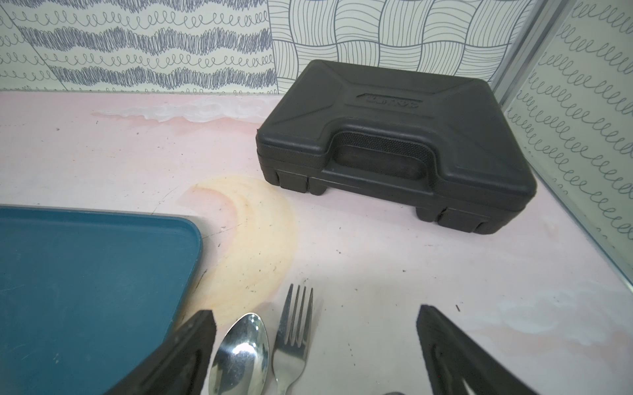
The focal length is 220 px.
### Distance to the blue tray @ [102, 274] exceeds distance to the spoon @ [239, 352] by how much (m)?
0.047

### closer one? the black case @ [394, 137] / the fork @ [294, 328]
fork

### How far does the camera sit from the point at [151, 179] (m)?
0.255

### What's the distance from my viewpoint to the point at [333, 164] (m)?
0.206

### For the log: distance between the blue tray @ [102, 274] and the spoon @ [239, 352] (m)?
0.140

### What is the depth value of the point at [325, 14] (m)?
0.346

